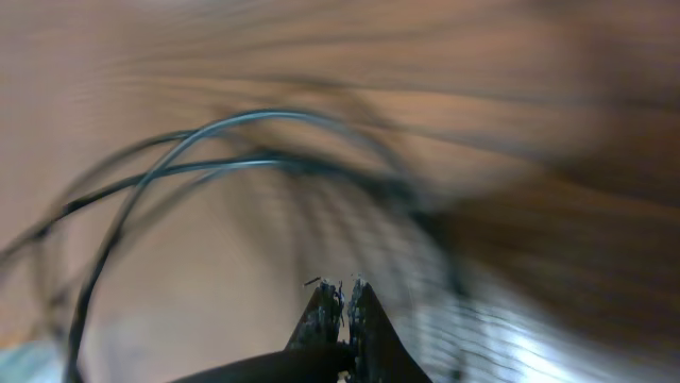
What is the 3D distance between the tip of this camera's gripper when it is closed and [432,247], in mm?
39

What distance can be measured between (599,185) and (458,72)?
4.9cm

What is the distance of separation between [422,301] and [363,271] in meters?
0.025

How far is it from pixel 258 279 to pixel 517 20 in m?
0.154

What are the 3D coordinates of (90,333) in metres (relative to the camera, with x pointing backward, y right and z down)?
(-0.428, -0.308, 0.180)

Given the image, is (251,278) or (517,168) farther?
(251,278)

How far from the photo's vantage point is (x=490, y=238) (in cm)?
10.0

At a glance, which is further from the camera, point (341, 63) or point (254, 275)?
point (254, 275)

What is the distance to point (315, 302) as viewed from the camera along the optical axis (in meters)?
0.085

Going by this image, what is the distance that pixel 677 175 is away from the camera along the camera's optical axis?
0.073m

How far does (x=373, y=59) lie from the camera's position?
0.411 ft

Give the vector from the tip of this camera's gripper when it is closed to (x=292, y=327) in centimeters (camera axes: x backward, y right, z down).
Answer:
(-6.6, -2.0, 2.9)

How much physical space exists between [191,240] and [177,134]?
0.074 meters

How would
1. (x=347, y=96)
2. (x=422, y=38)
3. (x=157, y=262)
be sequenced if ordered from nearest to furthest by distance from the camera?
(x=422, y=38) < (x=347, y=96) < (x=157, y=262)

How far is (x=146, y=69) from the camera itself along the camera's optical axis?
0.898 feet

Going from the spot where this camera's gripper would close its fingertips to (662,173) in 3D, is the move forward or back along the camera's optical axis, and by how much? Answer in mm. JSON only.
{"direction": "back", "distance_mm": 20}

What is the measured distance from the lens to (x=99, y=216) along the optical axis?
38.3 centimetres

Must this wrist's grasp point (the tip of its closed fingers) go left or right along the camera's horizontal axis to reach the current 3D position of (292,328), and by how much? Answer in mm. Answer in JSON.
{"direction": "left", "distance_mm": 20}

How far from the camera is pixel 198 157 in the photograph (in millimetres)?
218

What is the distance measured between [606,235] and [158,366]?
0.315 meters

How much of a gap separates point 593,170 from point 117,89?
1.230ft

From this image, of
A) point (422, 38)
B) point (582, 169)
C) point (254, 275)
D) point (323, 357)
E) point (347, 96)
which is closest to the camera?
point (323, 357)

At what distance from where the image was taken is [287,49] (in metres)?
0.157

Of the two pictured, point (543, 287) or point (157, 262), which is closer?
point (543, 287)

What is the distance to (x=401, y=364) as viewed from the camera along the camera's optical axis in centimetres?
5.8

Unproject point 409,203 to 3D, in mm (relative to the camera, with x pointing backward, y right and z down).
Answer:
(-117, 25, 5)

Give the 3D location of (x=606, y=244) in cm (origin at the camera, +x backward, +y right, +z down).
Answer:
(-8.1, 6.4, 1.3)
